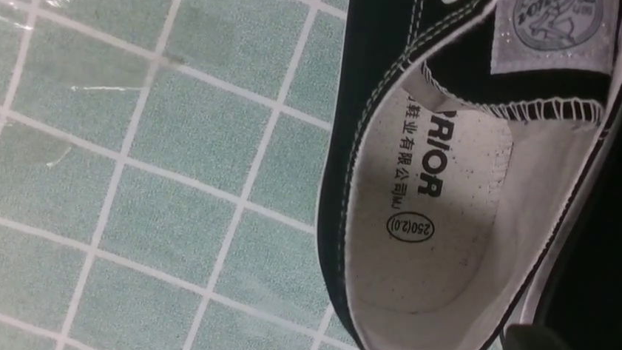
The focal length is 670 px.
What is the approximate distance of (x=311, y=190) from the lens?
264 millimetres

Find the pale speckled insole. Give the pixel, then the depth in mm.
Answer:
(428, 234), 239 mm

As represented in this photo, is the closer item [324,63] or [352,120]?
[352,120]

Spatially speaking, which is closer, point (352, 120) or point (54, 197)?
point (352, 120)

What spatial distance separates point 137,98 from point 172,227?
53 millimetres

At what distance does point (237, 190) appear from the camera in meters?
0.27

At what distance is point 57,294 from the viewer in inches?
10.81

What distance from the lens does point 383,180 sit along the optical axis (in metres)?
0.24

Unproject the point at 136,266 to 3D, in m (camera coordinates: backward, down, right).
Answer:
(-0.272, 0.037, -0.071)

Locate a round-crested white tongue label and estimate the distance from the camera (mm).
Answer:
(556, 15), 163 mm

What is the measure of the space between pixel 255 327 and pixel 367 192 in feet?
0.26

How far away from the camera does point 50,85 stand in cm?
26.4

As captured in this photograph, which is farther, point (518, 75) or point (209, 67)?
point (209, 67)

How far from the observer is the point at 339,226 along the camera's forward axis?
0.20 m

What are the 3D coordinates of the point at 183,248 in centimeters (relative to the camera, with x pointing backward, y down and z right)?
(-27.0, 3.0, -5.1)

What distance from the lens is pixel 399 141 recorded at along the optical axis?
0.23 metres

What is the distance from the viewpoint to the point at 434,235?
23.9 cm

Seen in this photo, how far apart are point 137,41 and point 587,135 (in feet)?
0.55

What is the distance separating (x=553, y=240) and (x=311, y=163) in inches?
3.96
